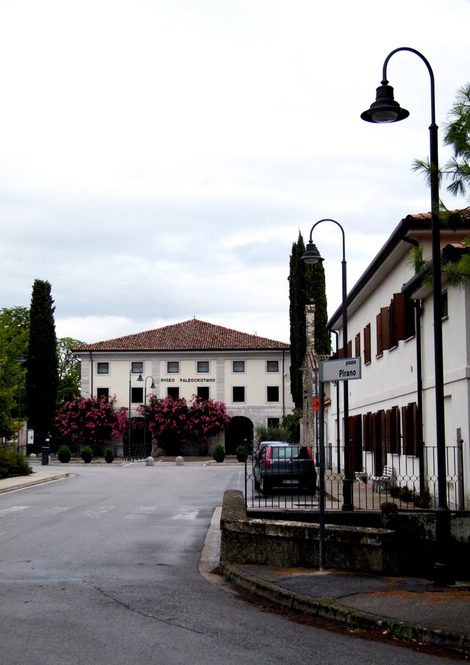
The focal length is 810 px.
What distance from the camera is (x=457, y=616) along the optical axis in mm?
7535

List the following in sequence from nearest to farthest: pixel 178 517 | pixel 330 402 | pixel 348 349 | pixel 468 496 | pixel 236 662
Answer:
1. pixel 236 662
2. pixel 468 496
3. pixel 178 517
4. pixel 348 349
5. pixel 330 402

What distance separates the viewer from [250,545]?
11.1 meters

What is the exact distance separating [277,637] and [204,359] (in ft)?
208

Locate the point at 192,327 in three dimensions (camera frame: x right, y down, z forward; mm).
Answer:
(-3953, -453, 75125)

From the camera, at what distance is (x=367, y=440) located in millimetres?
27859

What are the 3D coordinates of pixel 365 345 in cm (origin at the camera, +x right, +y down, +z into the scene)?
(443, 45, 2753)

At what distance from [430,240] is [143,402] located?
52.5m

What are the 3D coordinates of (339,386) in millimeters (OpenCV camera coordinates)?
(4265, 2179, 32875)

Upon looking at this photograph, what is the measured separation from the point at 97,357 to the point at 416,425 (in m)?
54.3

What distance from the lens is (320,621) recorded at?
796 cm

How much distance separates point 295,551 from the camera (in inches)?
428

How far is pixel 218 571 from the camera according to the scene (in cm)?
1114

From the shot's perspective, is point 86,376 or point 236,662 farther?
point 86,376

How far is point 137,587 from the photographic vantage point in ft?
32.0

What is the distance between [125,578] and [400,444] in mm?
11930

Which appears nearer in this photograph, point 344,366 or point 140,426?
point 344,366

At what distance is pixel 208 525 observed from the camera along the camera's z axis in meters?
17.0

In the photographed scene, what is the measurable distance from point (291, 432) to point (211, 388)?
1457cm

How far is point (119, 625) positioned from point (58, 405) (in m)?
72.1

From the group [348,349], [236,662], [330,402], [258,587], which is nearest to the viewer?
[236,662]

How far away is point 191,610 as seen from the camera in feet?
27.4

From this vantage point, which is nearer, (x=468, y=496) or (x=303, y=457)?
(x=468, y=496)
